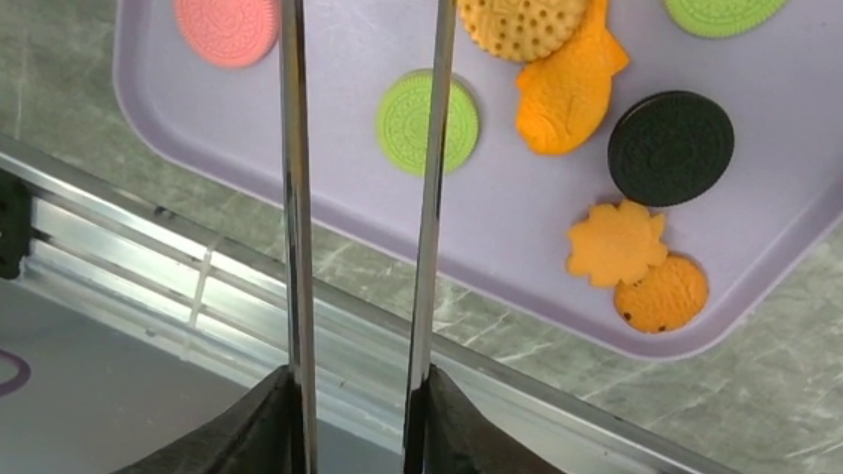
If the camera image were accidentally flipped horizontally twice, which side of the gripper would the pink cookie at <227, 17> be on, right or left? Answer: left
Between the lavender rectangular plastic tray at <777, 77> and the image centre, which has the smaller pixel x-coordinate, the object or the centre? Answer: the centre
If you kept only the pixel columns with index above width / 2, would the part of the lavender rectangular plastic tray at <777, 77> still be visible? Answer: yes
